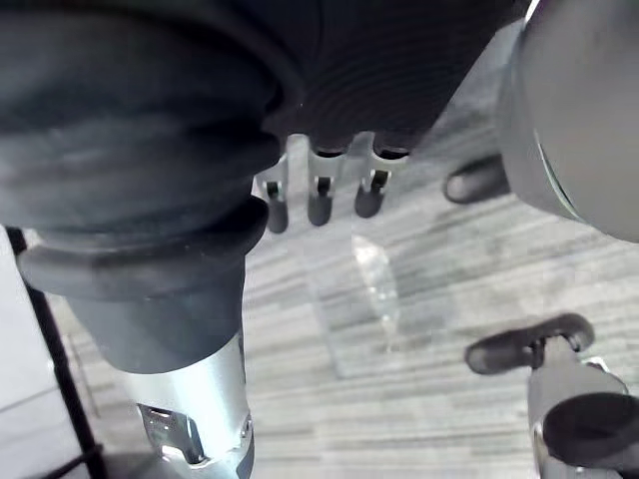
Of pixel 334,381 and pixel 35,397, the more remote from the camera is pixel 35,397.
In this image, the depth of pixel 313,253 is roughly 68.0 centimetres.
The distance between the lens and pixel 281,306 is 73.9 centimetres.
